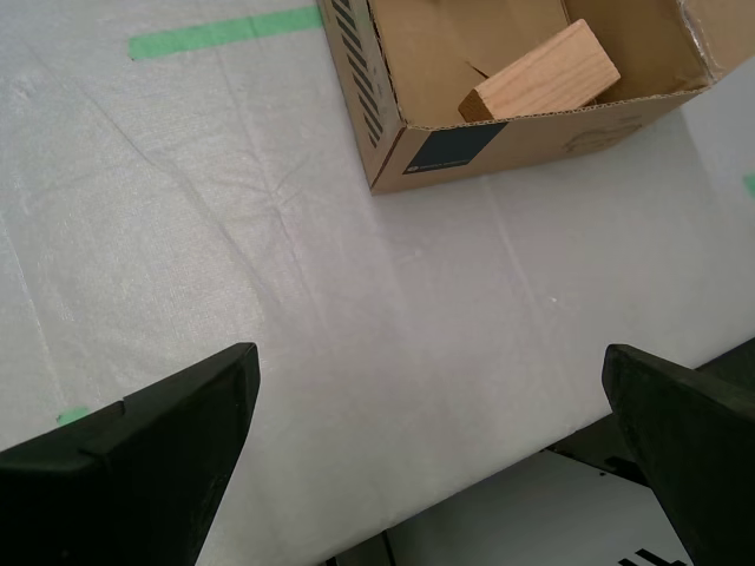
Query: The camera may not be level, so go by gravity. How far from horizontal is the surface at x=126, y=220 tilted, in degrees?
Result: 0
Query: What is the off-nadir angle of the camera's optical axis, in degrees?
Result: 15
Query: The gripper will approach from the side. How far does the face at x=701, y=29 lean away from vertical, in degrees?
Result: 57
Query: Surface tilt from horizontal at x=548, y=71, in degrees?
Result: 4
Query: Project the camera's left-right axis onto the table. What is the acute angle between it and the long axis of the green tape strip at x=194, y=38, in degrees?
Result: 21
